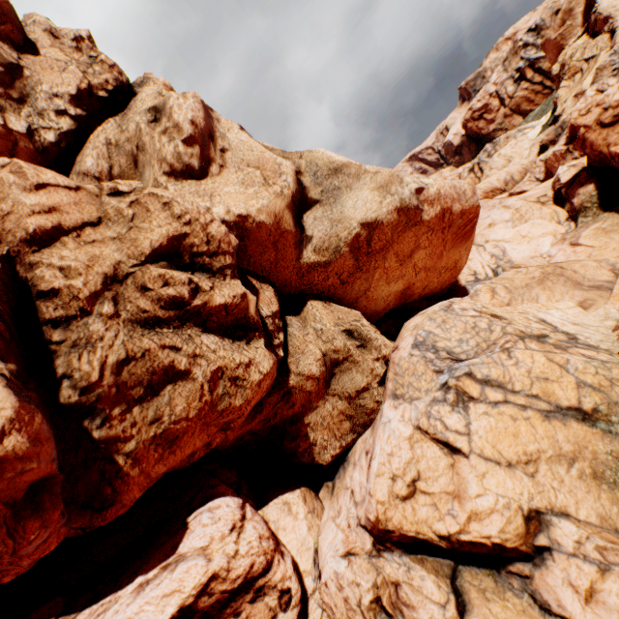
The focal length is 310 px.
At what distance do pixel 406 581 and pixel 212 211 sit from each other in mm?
10270

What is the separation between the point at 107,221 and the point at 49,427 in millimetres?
4382

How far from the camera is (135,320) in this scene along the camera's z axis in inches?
271

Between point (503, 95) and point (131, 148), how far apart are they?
8805 cm

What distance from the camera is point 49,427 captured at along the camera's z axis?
214 inches

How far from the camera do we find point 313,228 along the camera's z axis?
10.0 m

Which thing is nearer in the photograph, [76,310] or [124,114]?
[76,310]

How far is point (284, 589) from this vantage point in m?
8.45

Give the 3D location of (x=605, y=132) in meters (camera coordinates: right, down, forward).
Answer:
(12.95, -7.71, 13.52)

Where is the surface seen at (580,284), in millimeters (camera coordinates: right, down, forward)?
(10149, -923, 11578)

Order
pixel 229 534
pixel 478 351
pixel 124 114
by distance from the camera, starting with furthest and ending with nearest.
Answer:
pixel 124 114 > pixel 478 351 > pixel 229 534

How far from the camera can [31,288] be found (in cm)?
631

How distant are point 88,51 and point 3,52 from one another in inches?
174

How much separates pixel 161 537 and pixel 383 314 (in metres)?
10.3

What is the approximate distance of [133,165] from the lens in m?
10.1

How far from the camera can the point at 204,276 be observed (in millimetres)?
7672

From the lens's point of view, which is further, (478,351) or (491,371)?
(478,351)

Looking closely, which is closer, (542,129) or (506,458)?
(506,458)

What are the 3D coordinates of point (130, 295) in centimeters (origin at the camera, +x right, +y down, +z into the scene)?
(-399, -31, 689)

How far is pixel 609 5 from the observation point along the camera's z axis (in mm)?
20375

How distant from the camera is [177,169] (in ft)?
28.4

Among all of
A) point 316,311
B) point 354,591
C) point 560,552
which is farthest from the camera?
point 316,311

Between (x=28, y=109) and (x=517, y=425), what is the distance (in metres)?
17.5
